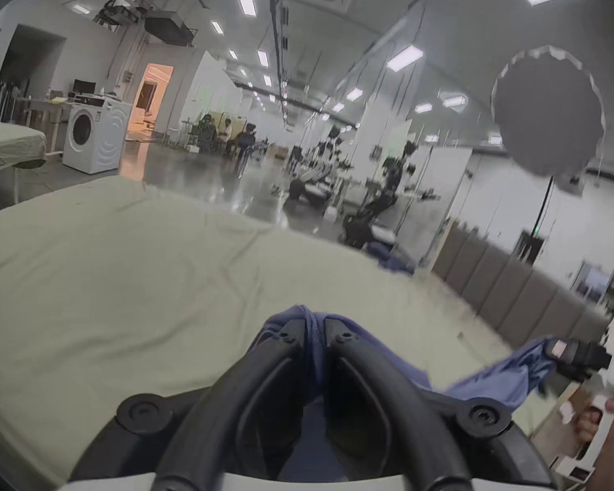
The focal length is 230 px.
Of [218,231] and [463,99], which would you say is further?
[463,99]

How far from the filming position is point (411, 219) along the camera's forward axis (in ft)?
11.637

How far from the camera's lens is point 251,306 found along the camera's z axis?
0.541m

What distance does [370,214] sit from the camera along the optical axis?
2.957 metres

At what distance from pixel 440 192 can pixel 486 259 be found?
2293mm

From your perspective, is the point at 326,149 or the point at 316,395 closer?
the point at 316,395

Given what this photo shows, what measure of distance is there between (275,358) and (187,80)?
771.2 centimetres

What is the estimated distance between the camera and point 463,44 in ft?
10.632

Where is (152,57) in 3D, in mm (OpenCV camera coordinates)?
(-4833, -5522, 4370)

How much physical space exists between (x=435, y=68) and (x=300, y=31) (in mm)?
4510

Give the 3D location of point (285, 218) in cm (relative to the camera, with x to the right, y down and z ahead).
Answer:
(-30.2, -36.5, 313.2)

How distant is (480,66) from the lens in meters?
3.614

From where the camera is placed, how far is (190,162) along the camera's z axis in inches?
173.41

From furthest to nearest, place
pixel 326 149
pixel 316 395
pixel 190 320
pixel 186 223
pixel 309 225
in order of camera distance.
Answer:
pixel 326 149 → pixel 309 225 → pixel 186 223 → pixel 190 320 → pixel 316 395

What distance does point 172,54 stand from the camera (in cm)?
453.7

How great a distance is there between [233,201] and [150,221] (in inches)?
96.44

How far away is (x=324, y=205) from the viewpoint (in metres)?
4.464

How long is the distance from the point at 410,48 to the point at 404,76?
2904 millimetres

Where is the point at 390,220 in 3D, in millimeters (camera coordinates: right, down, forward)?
(1588, -466, 4214)

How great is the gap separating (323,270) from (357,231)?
2047mm

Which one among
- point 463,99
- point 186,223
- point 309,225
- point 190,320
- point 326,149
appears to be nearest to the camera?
point 190,320

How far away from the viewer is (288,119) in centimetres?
703.5

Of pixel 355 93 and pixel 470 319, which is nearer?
pixel 470 319
